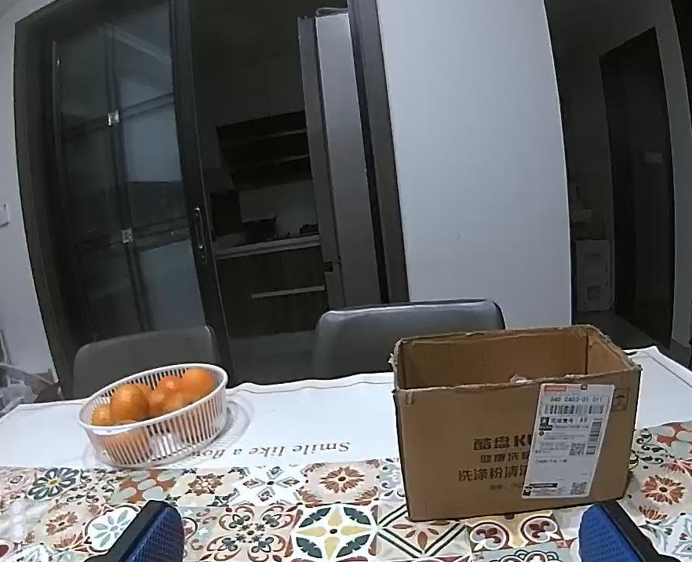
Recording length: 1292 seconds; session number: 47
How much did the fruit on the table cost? I can't tell the fruit's price from a photo.
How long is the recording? The recording is 1292 seconds long.
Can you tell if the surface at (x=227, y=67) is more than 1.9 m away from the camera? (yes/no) Yes.
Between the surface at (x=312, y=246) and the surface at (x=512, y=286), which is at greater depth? The surface at (x=312, y=246).
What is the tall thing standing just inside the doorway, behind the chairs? A refrigerator
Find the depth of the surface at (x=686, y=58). About 1.99 m.
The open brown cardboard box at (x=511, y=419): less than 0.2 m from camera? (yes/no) No.
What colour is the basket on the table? White
